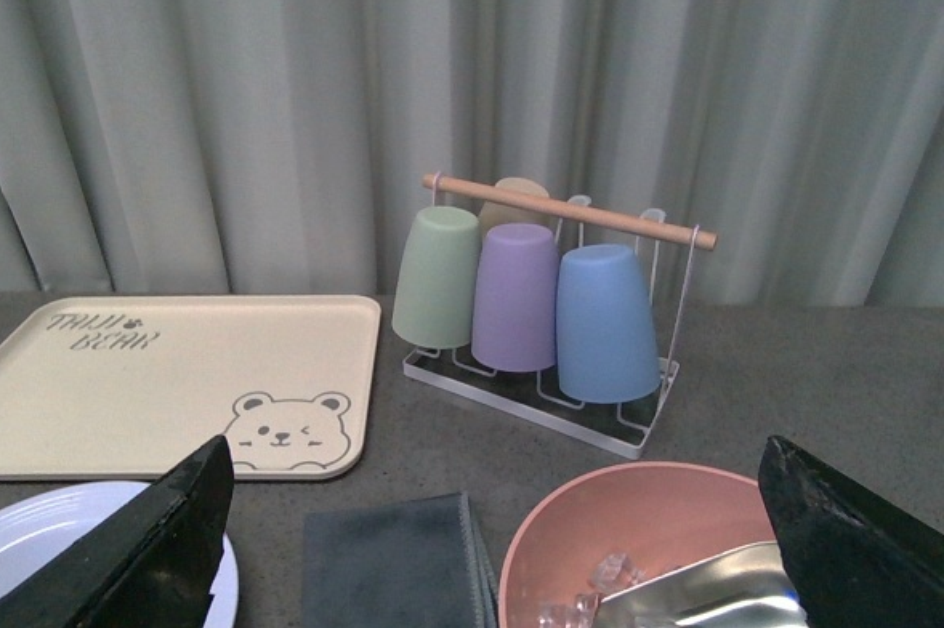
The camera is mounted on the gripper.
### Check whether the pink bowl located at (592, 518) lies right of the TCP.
yes

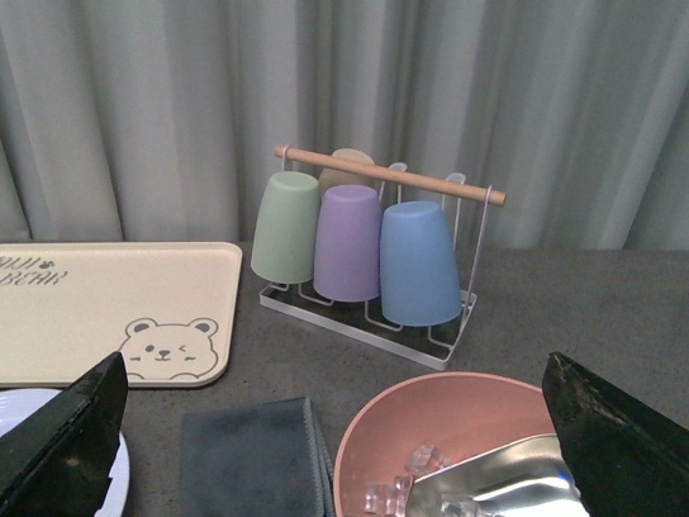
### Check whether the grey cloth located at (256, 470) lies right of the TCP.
no

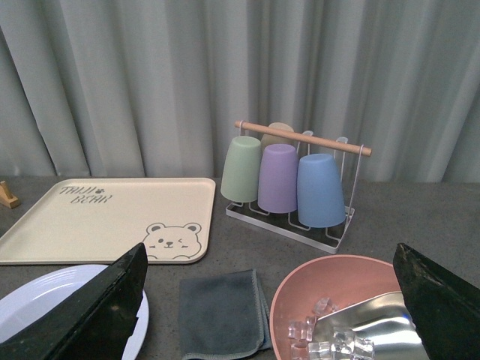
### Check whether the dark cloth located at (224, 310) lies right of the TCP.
no

